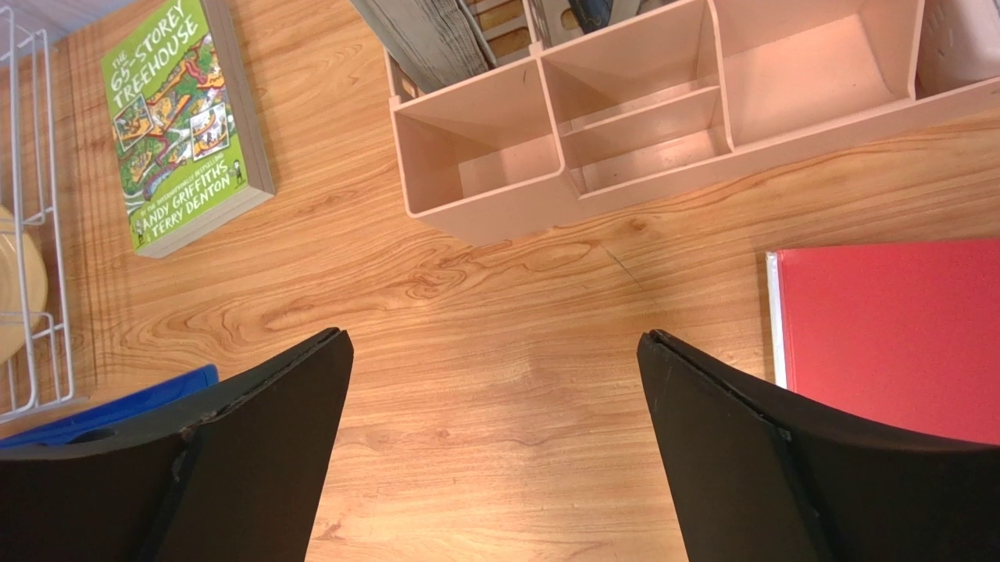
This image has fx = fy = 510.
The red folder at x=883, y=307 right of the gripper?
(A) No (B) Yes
B
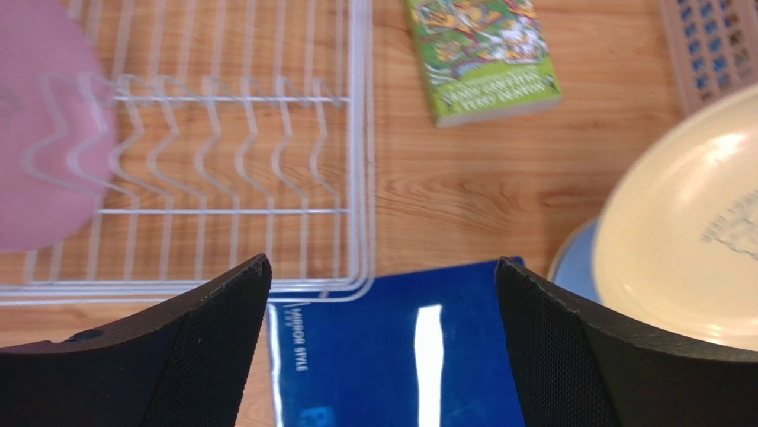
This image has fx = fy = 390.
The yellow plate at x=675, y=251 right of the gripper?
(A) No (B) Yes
B
